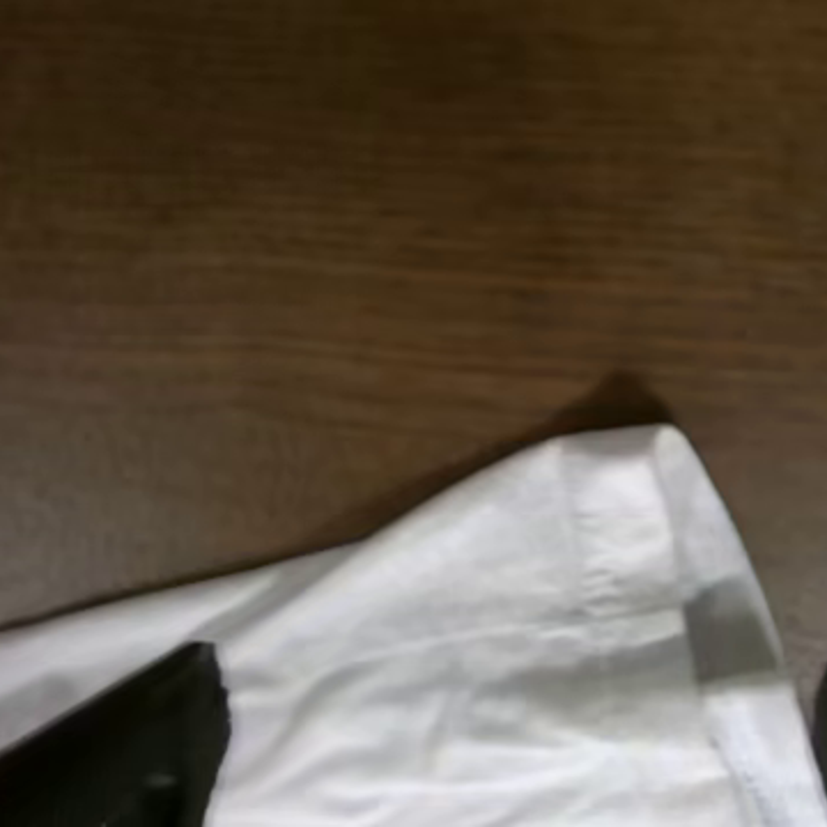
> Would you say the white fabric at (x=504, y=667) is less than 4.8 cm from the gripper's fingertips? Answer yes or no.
No
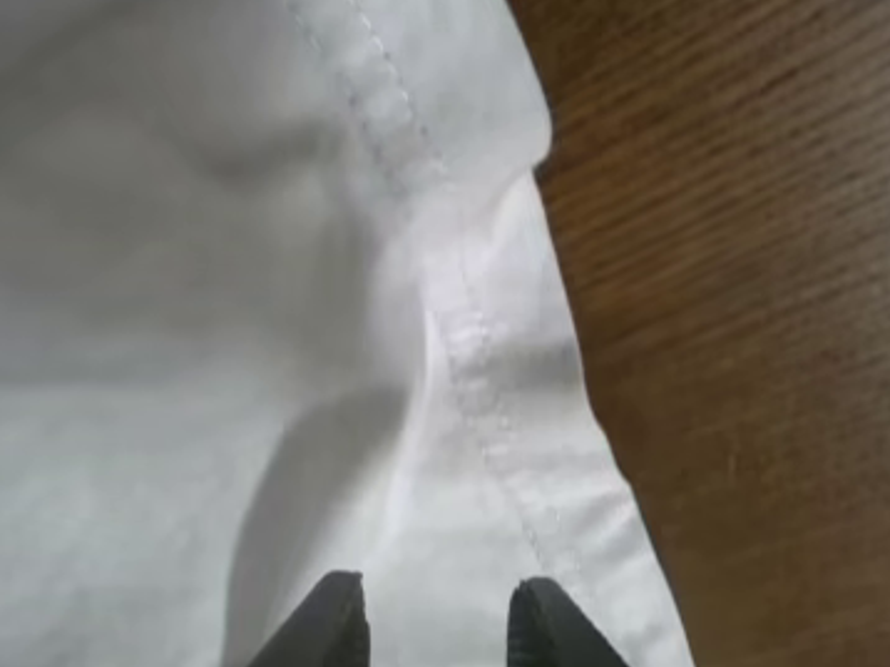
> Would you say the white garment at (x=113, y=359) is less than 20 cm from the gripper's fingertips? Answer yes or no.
Yes
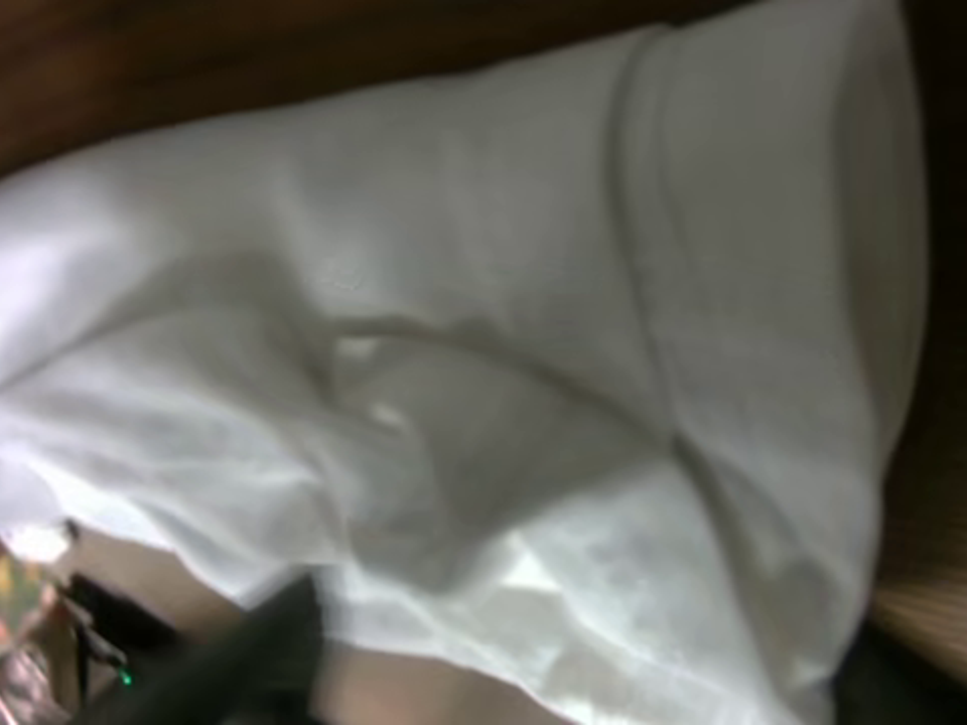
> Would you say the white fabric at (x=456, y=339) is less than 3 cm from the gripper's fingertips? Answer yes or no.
No
